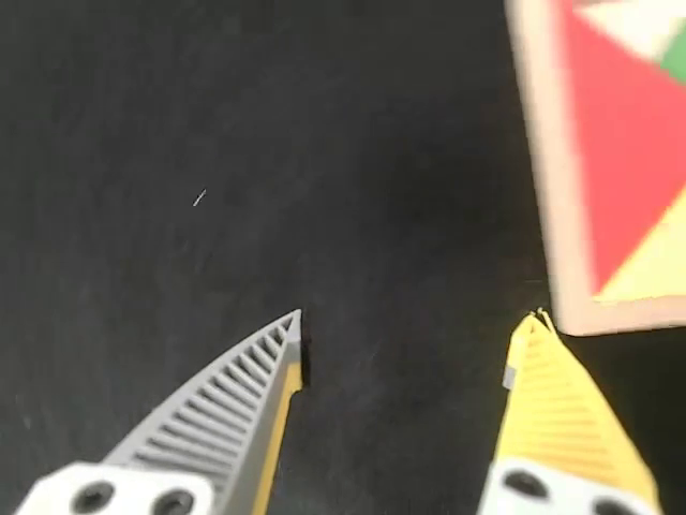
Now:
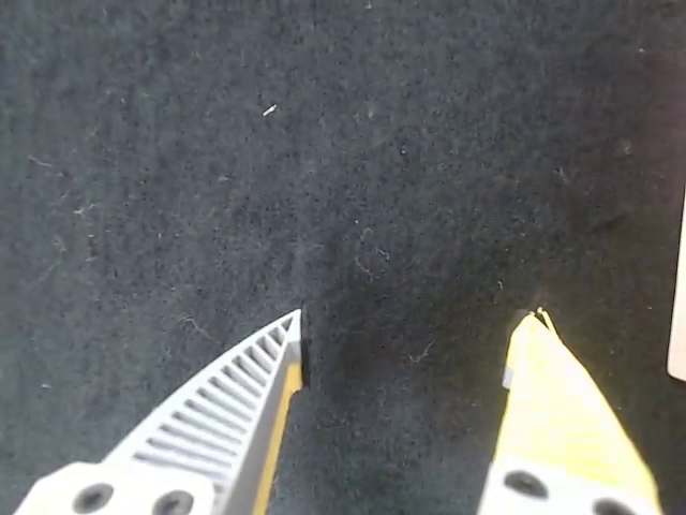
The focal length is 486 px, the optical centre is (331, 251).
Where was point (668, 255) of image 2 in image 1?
[534, 242]
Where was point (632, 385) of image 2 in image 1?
hidden
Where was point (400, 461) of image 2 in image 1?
[364, 442]
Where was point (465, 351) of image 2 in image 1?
[392, 352]
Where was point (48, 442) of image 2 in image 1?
hidden
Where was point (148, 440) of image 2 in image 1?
on the gripper
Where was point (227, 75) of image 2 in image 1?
[154, 185]
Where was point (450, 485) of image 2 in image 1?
[405, 451]
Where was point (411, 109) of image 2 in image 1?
[303, 176]
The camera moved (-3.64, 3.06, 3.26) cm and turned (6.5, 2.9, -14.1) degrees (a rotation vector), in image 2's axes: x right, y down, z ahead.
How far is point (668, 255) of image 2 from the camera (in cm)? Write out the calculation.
In image 1: (534, 242)
Lens distortion: small
Corrected for the turn = (534, 242) rotated by (-6.5, -2.9, 14.1) degrees = (497, 343)
Disparity in x = 497 − 668 = -171 px
Pixels from centre = 497 − 331 = 166 px
Depth = (focal length × move right − pixels from centre × move ahead) ÷ disparity = (486 × (-3.64) − 166 × 3.26) ÷ (-171) = (-1769.04 − 541.16) ÷ (-171) = -2310.2 ÷ (-171) = 13.5 cm
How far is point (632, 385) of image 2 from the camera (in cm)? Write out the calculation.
In image 1: hidden, so can't triangulate
Depth ≈ 13.6 cm
